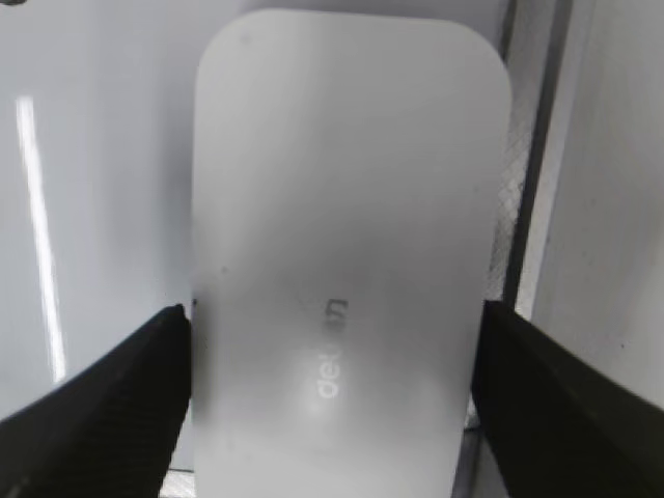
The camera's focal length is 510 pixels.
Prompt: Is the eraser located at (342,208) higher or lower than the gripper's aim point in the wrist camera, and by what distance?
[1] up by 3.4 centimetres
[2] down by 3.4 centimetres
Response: [1]

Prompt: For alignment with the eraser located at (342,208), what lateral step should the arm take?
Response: right by 0.3 centimetres

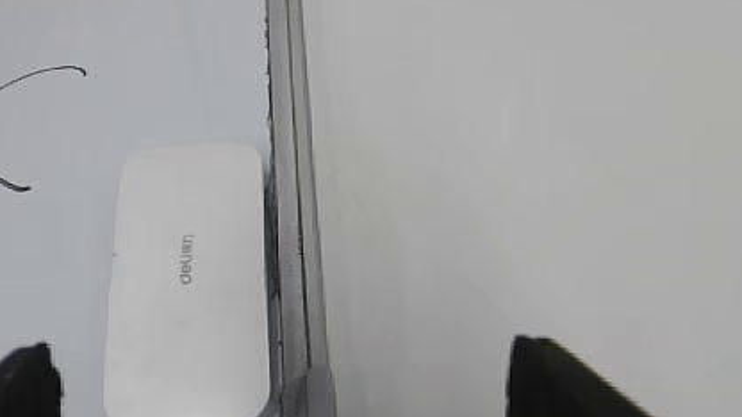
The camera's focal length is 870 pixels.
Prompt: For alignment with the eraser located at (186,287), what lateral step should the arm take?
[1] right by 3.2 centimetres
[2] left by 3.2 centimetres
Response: [2]

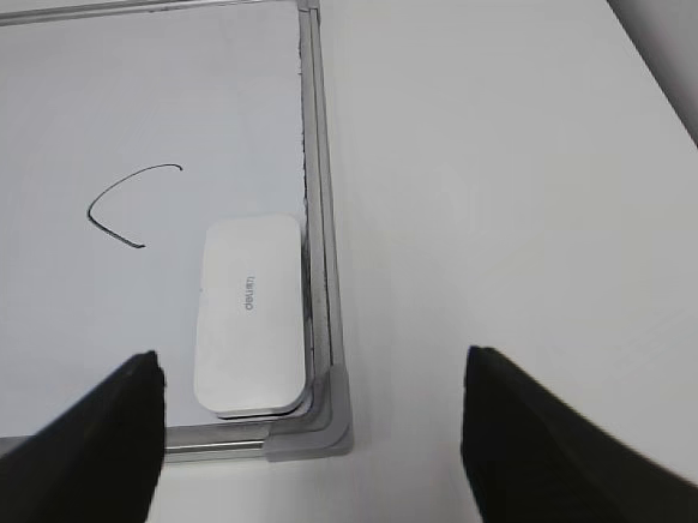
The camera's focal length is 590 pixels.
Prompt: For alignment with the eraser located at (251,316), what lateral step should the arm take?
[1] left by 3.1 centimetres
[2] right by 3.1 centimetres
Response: [1]

